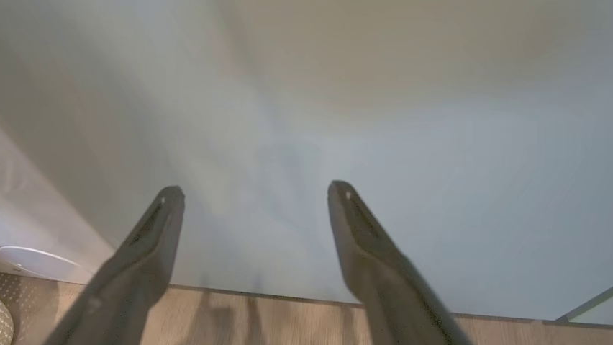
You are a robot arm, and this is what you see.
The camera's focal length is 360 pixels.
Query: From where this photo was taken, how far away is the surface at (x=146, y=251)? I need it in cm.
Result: around 8 cm
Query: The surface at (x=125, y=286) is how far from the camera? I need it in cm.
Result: around 7 cm
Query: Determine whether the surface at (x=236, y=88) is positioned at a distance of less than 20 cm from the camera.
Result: yep
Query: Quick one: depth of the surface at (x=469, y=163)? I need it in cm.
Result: around 19 cm
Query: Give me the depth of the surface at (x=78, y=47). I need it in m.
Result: around 0.12 m
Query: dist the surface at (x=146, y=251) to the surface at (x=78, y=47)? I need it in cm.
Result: around 10 cm
